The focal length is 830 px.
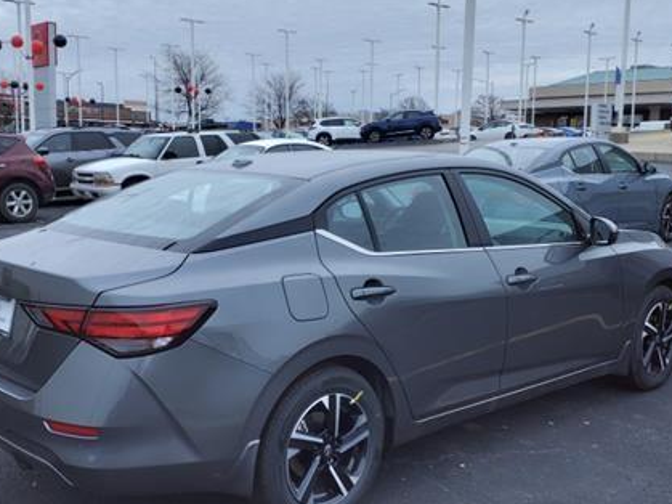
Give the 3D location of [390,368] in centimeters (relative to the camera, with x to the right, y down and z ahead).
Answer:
(24, 50, 362)

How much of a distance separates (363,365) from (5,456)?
2.06m

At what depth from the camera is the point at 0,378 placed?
331 cm

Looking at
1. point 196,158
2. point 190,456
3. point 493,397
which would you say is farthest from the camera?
point 196,158

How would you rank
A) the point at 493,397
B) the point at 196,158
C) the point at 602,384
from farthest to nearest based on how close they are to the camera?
the point at 196,158
the point at 602,384
the point at 493,397

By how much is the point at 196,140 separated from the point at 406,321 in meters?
14.6

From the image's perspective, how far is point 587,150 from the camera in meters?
10.9

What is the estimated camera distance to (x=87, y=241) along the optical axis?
11.8ft

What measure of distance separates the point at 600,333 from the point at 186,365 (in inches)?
107

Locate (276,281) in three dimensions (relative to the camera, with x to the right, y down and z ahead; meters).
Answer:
(-0.23, 0.12, 3.28)

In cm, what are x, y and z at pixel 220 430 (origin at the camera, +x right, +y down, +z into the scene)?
(-43, 66, 308)

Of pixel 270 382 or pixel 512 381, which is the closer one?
pixel 270 382

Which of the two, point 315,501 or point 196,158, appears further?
point 196,158

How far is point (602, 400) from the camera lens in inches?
202

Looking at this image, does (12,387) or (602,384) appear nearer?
(12,387)

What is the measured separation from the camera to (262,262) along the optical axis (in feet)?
10.9

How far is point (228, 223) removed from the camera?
3.45 metres

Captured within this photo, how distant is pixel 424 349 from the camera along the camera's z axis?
3.76 metres

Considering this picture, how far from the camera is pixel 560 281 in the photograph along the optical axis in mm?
4463

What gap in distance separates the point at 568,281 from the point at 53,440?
2.78 m

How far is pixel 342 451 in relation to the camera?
3.52 m

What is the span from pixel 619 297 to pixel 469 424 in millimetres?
1146

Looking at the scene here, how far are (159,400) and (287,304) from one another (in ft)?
2.05
